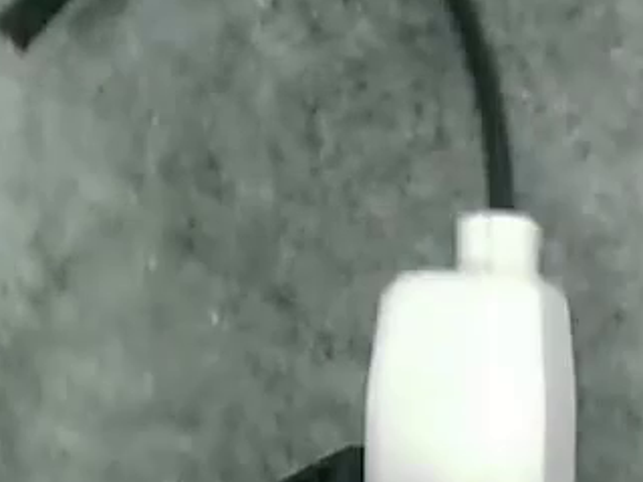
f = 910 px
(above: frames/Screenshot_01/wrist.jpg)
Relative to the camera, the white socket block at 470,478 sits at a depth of 106 mm.
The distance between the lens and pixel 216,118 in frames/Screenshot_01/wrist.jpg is 131 mm.
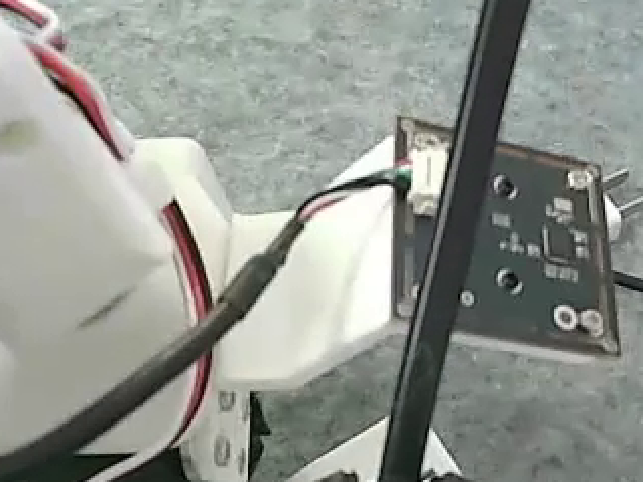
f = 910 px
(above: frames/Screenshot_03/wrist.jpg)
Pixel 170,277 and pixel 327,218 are 29 mm apart.
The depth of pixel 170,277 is 161 mm.
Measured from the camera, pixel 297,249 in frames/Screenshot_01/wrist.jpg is 130 mm away.
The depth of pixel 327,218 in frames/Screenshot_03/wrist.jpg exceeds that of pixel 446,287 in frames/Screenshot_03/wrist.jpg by 39 mm.
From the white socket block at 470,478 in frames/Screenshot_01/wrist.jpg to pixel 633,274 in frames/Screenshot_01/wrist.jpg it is 38 mm.
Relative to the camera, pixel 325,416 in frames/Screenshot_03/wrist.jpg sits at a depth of 267 mm.
